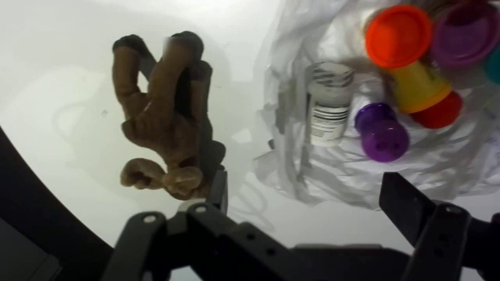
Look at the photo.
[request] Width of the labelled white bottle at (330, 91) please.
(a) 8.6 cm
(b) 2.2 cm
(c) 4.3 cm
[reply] c
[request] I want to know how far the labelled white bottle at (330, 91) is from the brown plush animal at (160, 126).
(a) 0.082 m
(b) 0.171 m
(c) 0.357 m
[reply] b
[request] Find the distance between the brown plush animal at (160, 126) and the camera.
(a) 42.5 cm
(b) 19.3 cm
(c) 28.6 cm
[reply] c
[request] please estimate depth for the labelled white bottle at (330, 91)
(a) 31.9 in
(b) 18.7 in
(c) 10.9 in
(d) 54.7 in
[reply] c
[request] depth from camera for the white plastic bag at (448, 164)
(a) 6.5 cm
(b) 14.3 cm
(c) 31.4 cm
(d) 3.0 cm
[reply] c
